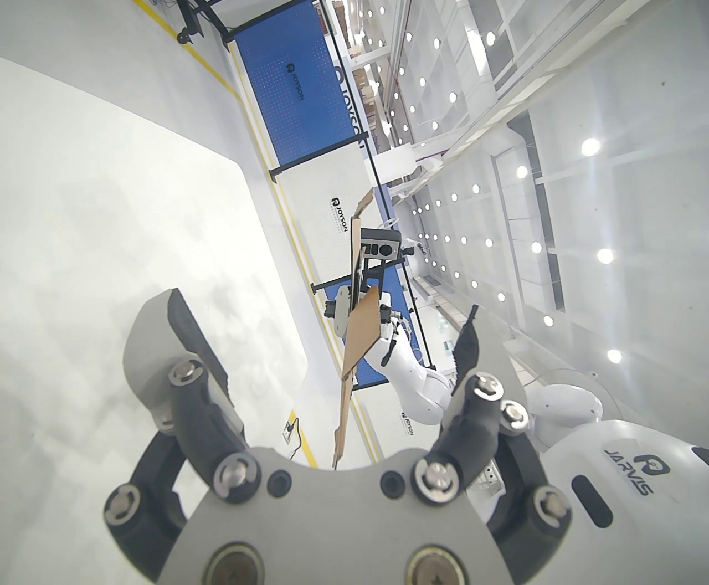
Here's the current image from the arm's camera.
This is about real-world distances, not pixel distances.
Measure how far pixel (428,163) and pixel (199,348) are from each other. Round it. Spell it out.
Answer: Twenty-three feet.
what depth is pixel (570,66) at
Round it. Spell it out.
Answer: Eleven feet.
Can you tell how far pixel (270,65) is from the camera? Round it. Spell it out.
Answer: Nine feet.
In three-dimensional space, how far apart are pixel (270,65) and pixel (401,154)? Round it. Spell it out.
Answer: Ten feet.
For this image, determine the depth of pixel (401,154). Round it. Spell it out.
Answer: Seventeen feet.
